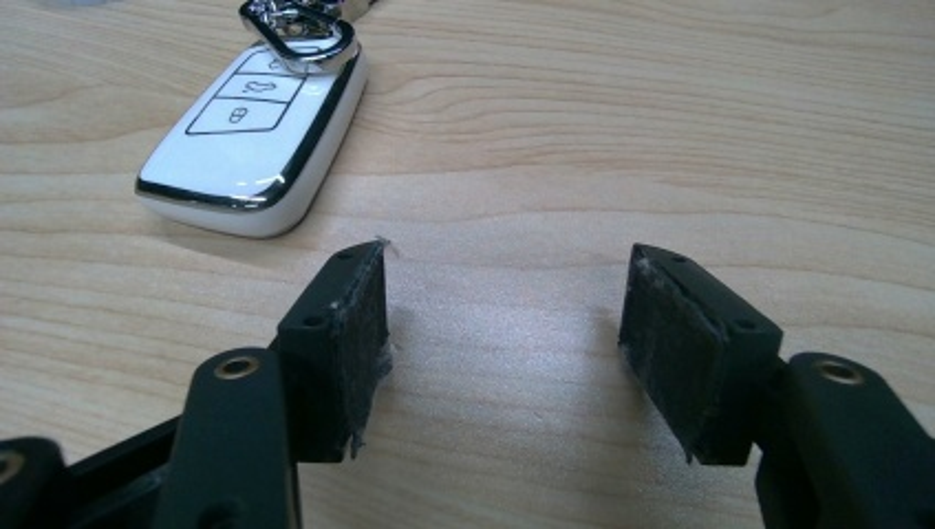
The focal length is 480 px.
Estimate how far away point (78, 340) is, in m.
0.11
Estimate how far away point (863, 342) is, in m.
0.11
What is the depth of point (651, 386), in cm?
8.7
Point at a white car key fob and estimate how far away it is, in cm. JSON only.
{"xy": [232, 173], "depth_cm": 11.0}
